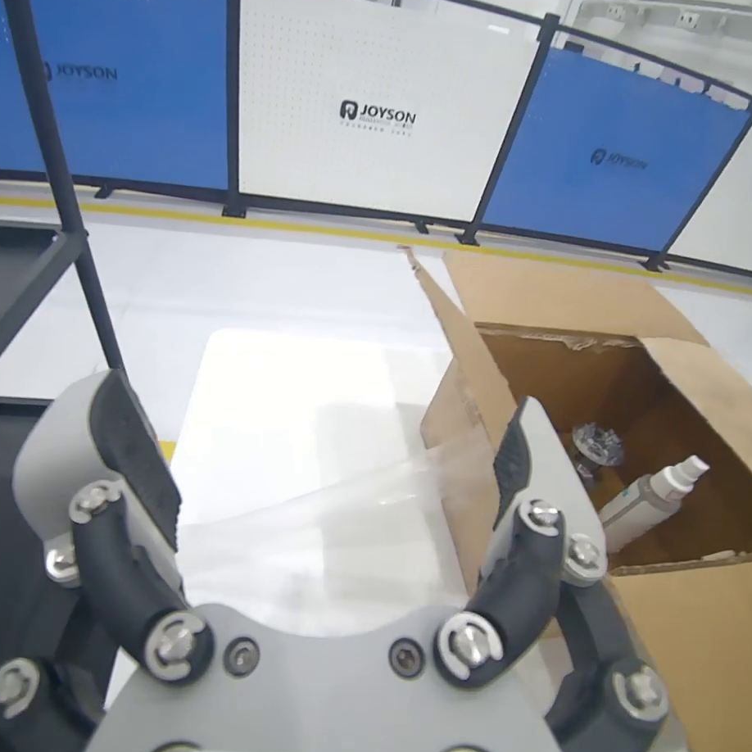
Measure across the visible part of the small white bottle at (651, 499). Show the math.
Physical size ≈ 3.9 cm
Edges: (638, 479), (664, 519)
Size in the image = sqrt((664 - 638)^2 + (519 - 479)^2) = 48 px
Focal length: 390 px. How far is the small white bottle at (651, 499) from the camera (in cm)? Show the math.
Distance from the camera = focal length * physical size / size in the image = 390 * 3.9 / 48 = 31.7 cm
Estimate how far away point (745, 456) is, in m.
0.292
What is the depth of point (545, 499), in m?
0.089
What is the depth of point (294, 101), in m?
1.956
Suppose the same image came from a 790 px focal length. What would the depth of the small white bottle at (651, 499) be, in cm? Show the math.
Distance from the camera = focal length * physical size / size in the image = 790 * 3.9 / 48 = 64.2 cm
